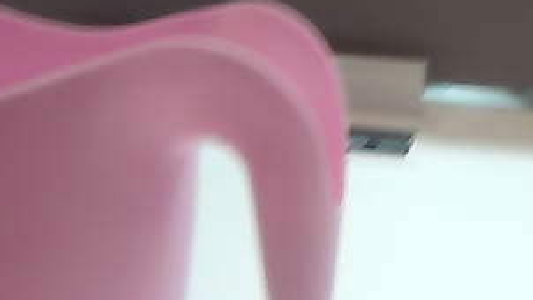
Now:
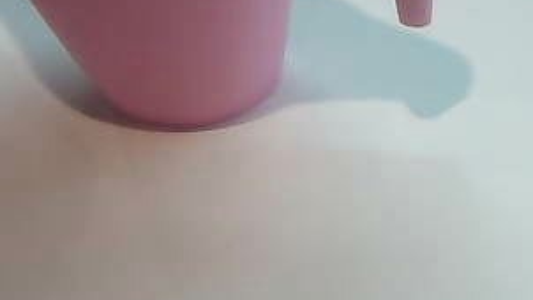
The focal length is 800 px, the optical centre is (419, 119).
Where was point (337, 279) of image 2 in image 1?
out of view
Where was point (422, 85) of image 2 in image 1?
out of view
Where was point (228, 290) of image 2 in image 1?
out of view
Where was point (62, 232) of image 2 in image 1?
out of view
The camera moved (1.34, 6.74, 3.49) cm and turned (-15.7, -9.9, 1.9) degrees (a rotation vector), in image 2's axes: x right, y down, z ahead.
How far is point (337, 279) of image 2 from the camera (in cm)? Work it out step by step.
Match in image 1: out of view, so can't triangulate
Depth ≈ 27.6 cm
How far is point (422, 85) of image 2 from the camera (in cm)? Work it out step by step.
Match in image 1: out of view, so can't triangulate
Depth ≈ 36.5 cm
